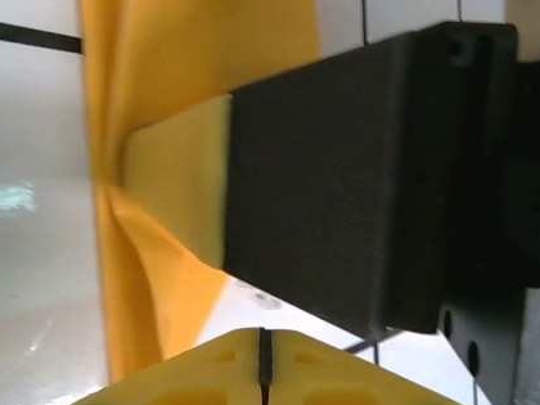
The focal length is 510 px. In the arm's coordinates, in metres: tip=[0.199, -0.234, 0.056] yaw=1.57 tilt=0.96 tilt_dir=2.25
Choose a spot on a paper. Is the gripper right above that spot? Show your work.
Paper: pixel (198, 0)
Where the gripper would land: (122, 317)
Error right in the picture ≈ 0.022 m
Error up in the picture ≈ 0.088 m
Picture right, in the arm's axes = (cos(yaw), sin(yaw)) = (cos(1.57), sin(1.57)) = (0.001, 1.000)
Picture up, in the arm's axes = (-sin(yaw), cos(yaw)) = (-1.000, 0.001)
Move = error right × picture right + error up × picture up = 0.022 × (0.001, 1.000) + 0.088 × (-1.000, 0.001) = (-0.088, 0.022) m
Goal = tip + move = (0.199, -0.234) + (-0.088, 0.022) = (0.111, -0.212) m
Distance to move = √((-0.088)² + 0.022²) = 0.091 m
Lined up (within 0.02 m)? 0.091 ≥ 0.02, so no
